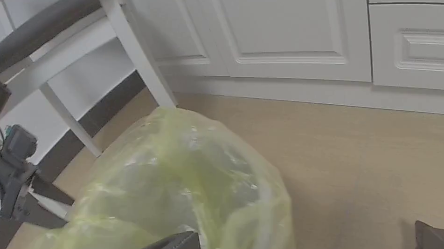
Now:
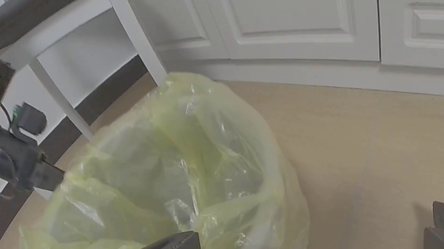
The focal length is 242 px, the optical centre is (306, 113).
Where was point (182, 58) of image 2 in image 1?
[183, 74]
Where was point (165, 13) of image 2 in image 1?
[166, 31]
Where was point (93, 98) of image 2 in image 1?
[96, 111]
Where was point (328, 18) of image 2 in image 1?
[322, 42]
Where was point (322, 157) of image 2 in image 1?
[316, 174]
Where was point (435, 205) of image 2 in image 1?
[417, 224]
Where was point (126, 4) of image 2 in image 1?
[129, 32]
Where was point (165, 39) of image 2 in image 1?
[166, 55]
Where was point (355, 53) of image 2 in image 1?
[348, 74]
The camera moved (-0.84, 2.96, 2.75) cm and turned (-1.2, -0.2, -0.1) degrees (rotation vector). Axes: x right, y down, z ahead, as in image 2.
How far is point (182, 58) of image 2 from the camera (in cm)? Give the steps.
In image 1: (183, 74)
Lens distortion: too large to triangulate
Depth by eye ≈ 72.7 cm
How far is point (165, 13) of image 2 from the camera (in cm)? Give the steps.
In image 1: (166, 31)
Lens distortion: too large to triangulate
Depth by eye ≈ 60.6 cm
